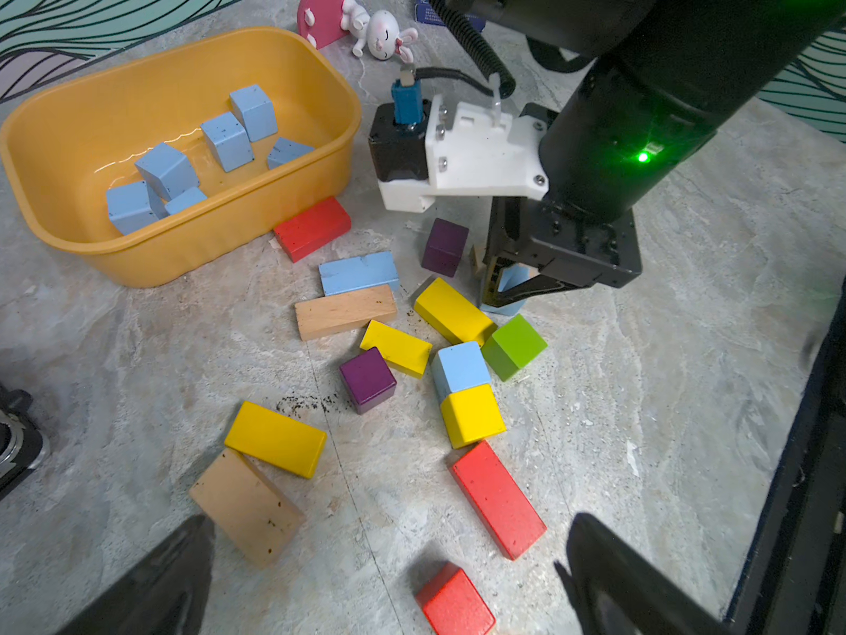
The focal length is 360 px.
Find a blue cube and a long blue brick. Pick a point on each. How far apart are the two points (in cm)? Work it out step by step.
Blue cube: pixel (229, 144), depth ~ 31.5 cm
Long blue brick: pixel (362, 272), depth ~ 28.6 cm
Gap across the image ~ 16.4 cm
Depth gap = 31.5 - 28.6 = 2.9 cm
Straight-line distance = sqrt(gap across the image**2 + depth gap**2) = sqrt(16.4**2 + 2.9**2) = 16.7 cm
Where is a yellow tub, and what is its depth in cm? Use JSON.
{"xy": [74, 139], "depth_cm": 29.5}
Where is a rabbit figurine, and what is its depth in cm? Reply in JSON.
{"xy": [377, 32], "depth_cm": 39.3}
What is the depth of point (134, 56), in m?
0.399
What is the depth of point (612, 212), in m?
0.168
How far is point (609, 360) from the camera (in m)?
0.286
